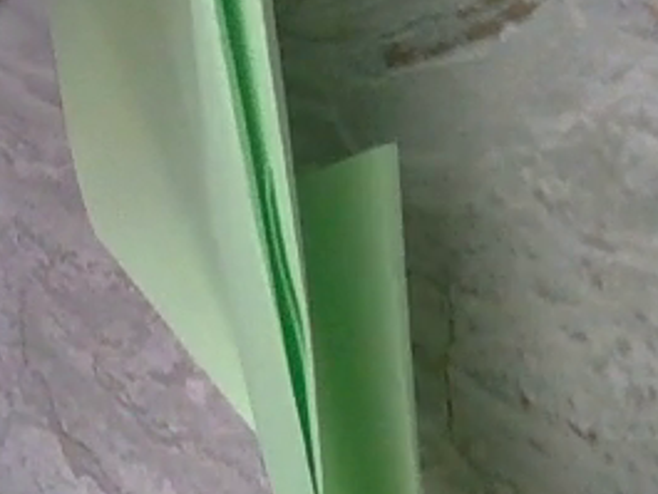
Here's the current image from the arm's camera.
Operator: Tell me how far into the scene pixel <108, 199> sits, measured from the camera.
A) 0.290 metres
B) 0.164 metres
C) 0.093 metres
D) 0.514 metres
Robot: B
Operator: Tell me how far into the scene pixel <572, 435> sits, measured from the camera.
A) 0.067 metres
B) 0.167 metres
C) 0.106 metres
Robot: C
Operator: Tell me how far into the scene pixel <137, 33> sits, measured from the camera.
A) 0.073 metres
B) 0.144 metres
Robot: B
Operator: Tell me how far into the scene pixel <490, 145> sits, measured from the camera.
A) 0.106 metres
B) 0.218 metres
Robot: A
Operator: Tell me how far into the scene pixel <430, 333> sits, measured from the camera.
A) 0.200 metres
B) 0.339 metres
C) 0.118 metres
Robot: C
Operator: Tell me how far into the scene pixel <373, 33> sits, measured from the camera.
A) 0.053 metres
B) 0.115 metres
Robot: B
